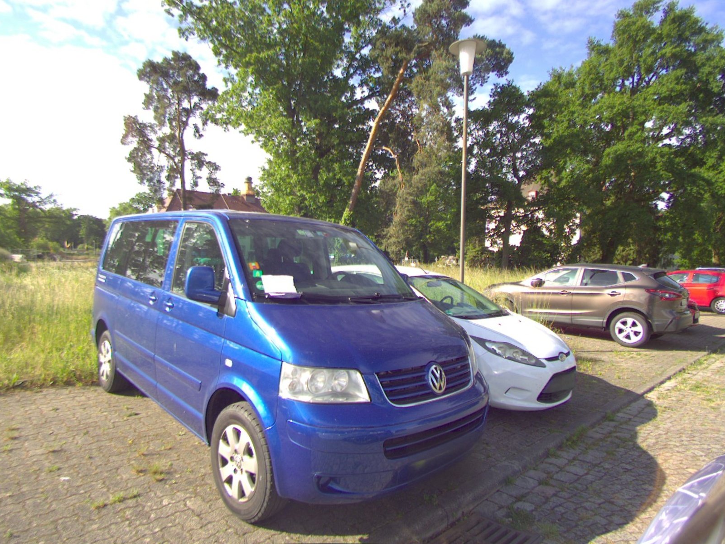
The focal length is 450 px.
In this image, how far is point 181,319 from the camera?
3326 millimetres

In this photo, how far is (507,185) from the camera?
37.0 m

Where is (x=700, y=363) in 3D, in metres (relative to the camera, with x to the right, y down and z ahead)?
(5.62, 1.46, 7.95)

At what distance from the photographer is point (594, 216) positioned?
39.1m

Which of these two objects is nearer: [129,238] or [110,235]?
[129,238]

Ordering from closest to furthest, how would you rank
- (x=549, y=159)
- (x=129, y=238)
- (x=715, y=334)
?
(x=129, y=238) < (x=715, y=334) < (x=549, y=159)

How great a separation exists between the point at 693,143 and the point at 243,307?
52412mm

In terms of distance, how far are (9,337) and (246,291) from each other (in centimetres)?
561

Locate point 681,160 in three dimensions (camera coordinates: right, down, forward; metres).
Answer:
(28.23, -9.53, 42.05)

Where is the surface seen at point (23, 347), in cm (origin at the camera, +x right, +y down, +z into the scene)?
(-463, 99, 583)

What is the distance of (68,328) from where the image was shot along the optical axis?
571 cm

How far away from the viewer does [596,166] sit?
50.7m

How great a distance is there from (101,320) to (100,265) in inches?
28.0

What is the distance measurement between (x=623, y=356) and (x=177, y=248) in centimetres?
787

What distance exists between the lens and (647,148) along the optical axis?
138 ft

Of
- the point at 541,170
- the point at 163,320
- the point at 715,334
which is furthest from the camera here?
the point at 541,170

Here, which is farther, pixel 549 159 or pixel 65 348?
pixel 549 159

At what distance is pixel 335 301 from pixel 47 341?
15.9ft

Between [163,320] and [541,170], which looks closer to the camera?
[163,320]

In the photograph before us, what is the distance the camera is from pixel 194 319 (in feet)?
10.5

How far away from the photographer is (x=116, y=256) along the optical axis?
4786 mm

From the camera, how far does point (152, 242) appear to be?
13.3 ft

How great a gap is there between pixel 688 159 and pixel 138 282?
59277 mm
